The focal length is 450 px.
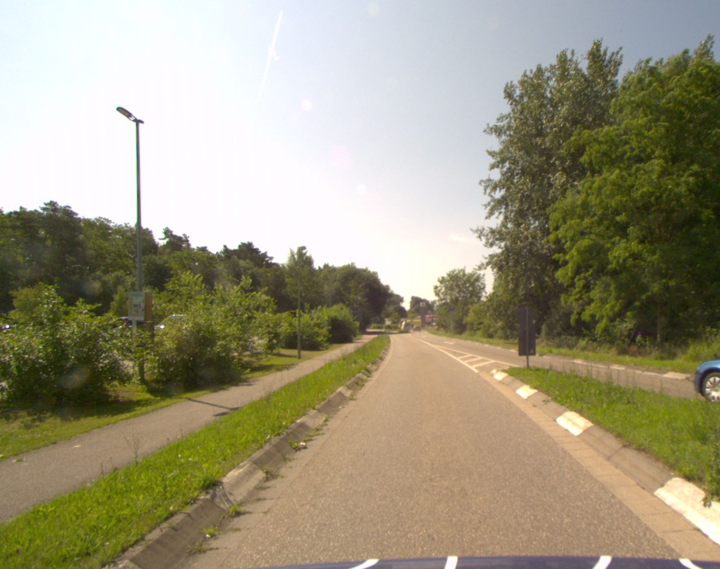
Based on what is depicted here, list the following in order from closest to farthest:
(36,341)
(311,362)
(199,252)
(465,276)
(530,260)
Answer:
(36,341)
(311,362)
(530,260)
(465,276)
(199,252)

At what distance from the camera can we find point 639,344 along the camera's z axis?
19.5 meters

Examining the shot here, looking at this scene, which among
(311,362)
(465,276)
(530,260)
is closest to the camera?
(311,362)

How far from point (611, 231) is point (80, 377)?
23864mm

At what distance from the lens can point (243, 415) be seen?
9.04 m

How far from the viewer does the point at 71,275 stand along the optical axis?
81.5 m

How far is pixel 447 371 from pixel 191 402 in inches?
299

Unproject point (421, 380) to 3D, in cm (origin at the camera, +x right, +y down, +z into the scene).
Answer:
(193, 284, 1317)

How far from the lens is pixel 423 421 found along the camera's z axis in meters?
7.54

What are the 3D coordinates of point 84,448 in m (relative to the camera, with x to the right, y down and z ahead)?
(-4.18, 2.63, 7.98)

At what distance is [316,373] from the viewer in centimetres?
1653

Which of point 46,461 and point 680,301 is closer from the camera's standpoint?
point 46,461

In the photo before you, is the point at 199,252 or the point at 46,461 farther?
the point at 199,252

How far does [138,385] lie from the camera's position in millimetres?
15124

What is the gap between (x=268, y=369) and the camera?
2155 cm

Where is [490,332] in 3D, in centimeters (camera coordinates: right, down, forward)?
(1326, 477, 4320)

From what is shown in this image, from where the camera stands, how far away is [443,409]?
27.4ft

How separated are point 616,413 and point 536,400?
2.04m

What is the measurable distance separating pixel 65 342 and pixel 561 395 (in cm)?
1234

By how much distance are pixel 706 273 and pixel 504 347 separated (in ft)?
42.1

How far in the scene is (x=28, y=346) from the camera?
1140 centimetres

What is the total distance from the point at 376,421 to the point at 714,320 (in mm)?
16468
